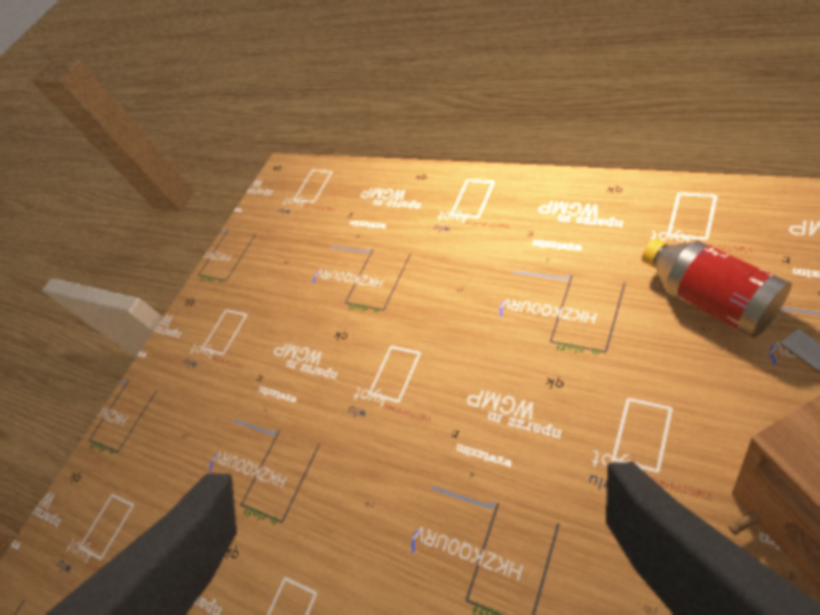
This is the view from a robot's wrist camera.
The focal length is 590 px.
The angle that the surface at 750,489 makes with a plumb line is 0 deg.
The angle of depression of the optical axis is 51 deg.
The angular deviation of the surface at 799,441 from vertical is 90 deg.
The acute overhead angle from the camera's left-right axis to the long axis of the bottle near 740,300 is 48 deg.
